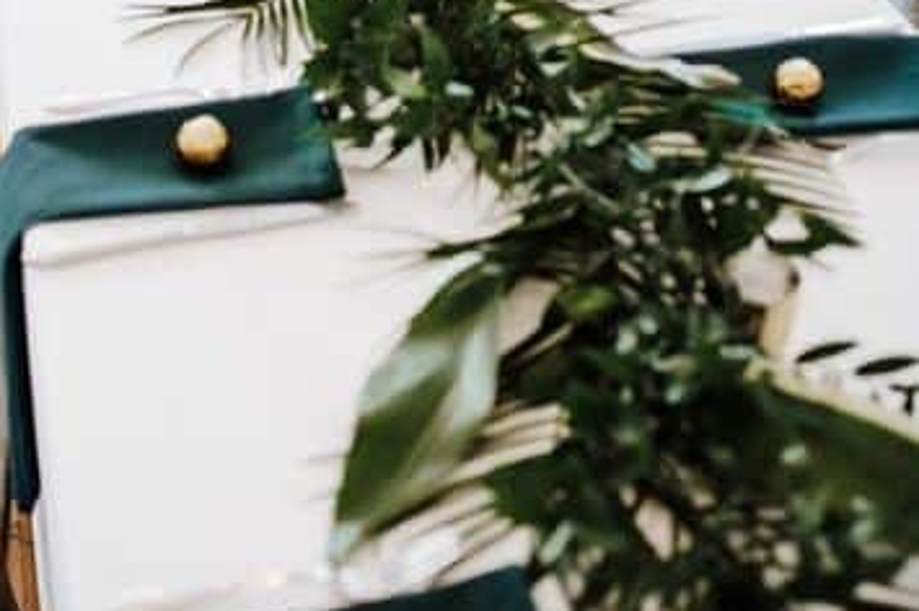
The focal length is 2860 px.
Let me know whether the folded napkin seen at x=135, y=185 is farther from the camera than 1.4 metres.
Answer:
yes
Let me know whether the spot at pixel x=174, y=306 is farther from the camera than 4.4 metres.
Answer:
no
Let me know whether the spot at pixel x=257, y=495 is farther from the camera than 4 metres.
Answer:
no
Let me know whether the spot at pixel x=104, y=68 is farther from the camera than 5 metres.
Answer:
no
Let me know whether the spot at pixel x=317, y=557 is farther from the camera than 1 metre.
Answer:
yes
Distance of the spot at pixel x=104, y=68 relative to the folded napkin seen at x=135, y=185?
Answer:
0.2 metres
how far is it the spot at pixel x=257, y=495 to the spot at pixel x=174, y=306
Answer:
0.2 metres
